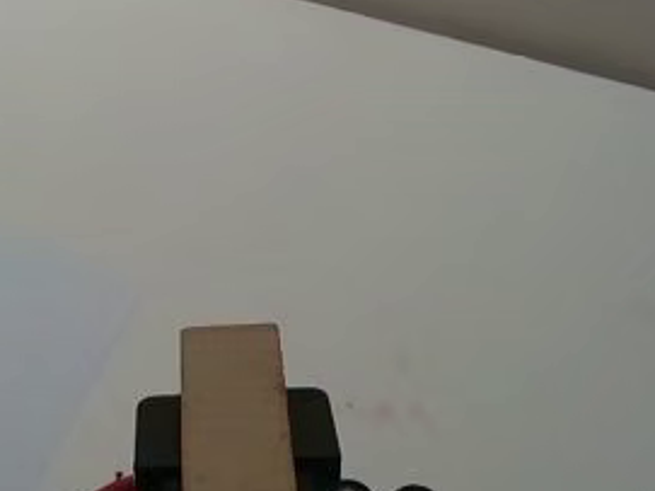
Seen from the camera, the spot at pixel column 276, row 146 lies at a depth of thirty-three centimetres.
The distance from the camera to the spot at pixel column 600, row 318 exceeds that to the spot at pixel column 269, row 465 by fifteen centimetres.
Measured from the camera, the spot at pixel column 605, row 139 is thirty-six centimetres away.
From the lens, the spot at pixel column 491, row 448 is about twenty-five centimetres away.
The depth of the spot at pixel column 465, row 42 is forty centimetres.
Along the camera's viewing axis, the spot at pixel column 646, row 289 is thirty-one centimetres out.
